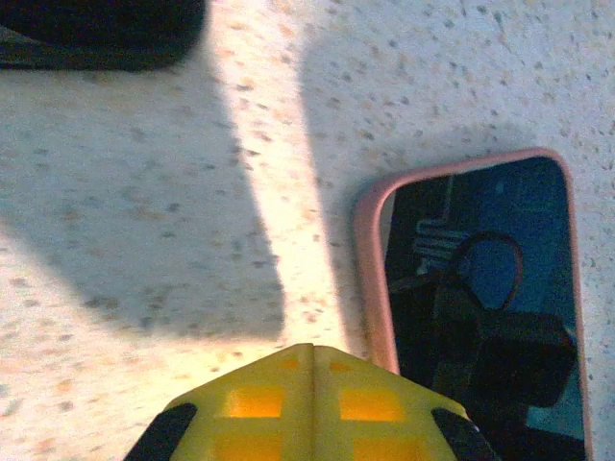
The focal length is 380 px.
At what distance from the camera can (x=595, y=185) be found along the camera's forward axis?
13.9 cm

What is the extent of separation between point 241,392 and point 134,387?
1.19 inches

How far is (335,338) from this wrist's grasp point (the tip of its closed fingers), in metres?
0.012

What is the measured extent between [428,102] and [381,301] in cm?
5.9

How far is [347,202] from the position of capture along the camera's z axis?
0.101m

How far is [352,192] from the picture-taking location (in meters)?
0.102

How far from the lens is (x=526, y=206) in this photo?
0.381 ft

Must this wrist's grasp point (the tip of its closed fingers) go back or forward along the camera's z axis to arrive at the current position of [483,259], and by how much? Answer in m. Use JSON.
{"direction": "forward", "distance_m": 0.022}

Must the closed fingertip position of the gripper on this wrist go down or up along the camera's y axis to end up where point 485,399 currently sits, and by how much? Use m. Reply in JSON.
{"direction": "down", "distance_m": 0.018}

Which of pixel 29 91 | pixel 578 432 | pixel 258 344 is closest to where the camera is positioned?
pixel 29 91

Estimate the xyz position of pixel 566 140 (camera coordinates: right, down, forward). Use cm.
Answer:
(9.2, -3.2, 13.2)

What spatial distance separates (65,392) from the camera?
0.079 meters

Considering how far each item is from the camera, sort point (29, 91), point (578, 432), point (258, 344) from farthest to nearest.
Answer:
1. point (578, 432)
2. point (258, 344)
3. point (29, 91)

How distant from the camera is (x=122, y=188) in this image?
81 millimetres

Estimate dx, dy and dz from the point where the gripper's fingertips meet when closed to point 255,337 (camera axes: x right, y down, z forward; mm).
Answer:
(-14, -7, 1)

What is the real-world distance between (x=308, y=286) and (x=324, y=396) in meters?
0.035

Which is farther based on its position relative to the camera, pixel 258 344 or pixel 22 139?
pixel 258 344

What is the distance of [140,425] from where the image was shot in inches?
3.35

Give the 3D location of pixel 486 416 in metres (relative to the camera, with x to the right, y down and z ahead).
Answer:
(0.057, 0.059, 0.118)

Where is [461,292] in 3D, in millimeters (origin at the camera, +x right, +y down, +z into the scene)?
(46, 19, 112)

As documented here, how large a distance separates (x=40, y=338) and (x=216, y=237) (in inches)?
1.64

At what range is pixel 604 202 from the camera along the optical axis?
5.59 inches

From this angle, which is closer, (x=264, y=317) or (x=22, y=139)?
(x=22, y=139)

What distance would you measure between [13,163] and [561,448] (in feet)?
0.616

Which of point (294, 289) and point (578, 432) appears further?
point (578, 432)

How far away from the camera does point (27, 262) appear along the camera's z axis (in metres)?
0.075

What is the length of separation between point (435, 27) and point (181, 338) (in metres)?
0.110
